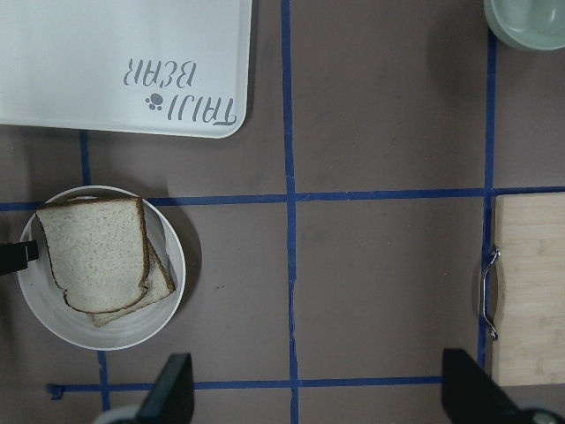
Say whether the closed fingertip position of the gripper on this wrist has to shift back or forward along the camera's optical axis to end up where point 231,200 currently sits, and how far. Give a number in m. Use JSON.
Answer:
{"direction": "forward", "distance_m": 0.336}

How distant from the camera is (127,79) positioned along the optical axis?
0.477 metres

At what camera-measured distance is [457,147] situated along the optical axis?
48.4 cm

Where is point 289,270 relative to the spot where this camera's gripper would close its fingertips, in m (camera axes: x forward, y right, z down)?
(0.346, -0.006, 0.015)

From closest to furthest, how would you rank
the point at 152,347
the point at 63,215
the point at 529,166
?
the point at 63,215, the point at 529,166, the point at 152,347

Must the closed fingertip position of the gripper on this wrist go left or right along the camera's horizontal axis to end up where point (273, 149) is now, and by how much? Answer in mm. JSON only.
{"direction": "left", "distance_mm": 25}

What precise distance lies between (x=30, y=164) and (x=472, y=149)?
20.79 inches

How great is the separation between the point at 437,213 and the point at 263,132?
23.0 cm

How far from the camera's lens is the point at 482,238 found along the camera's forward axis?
0.498 meters

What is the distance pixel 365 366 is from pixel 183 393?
0.434 meters

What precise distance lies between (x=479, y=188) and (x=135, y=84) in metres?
0.424

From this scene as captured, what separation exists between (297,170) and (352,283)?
156 millimetres

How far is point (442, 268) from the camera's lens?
50.3cm

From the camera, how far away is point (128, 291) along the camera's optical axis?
1.576ft

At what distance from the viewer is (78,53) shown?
47.3 cm

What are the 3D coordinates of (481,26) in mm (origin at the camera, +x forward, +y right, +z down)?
(466, 225, -211)

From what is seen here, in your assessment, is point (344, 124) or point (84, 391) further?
point (84, 391)

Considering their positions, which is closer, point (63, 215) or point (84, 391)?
point (63, 215)

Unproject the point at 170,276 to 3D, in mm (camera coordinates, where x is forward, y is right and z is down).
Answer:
(505, -139, 79)

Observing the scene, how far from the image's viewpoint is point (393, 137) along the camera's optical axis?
0.484m

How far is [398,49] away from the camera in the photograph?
1.544 feet

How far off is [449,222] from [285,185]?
0.203m

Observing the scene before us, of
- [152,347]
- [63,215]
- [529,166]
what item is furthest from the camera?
[152,347]

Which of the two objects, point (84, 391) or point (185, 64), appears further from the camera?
point (84, 391)

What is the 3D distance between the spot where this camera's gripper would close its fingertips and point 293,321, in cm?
36.3

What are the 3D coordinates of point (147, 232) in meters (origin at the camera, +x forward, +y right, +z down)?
(0.501, -0.167, 0.025)

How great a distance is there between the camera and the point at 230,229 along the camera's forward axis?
1.642 ft
